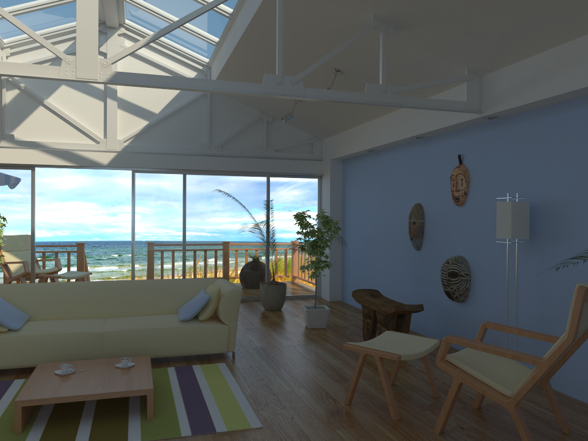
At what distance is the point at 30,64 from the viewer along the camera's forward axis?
3.38m

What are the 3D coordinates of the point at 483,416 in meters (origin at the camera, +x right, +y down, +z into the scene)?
(1.26, 1.30, 3.38)

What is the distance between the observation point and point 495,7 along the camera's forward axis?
3486mm

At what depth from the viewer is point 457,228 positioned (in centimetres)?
509

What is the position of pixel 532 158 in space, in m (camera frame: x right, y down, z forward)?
(1.94, -0.50, 4.15)

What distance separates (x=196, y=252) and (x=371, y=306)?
132 inches

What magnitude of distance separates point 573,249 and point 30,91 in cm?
677

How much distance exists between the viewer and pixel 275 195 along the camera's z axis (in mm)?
8063

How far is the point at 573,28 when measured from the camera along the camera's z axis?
341cm

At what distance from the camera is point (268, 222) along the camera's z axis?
7.32m

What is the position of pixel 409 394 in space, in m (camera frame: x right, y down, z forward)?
(0.85, 1.29, 3.78)

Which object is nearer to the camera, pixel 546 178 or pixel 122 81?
pixel 122 81

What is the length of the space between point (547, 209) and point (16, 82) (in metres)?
6.66

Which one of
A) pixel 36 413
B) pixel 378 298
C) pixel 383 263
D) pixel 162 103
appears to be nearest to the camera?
pixel 36 413

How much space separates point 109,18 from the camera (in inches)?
272

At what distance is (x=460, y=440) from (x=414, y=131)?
339 cm

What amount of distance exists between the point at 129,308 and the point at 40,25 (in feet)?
13.7

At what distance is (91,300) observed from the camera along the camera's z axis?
16.1ft

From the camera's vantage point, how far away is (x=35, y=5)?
19.8ft

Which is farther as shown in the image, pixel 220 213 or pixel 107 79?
pixel 220 213

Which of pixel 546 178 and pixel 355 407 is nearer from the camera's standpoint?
pixel 355 407

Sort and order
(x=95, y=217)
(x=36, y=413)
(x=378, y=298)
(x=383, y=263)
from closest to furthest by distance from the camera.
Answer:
(x=36, y=413) < (x=378, y=298) < (x=383, y=263) < (x=95, y=217)

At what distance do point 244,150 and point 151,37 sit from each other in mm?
4292
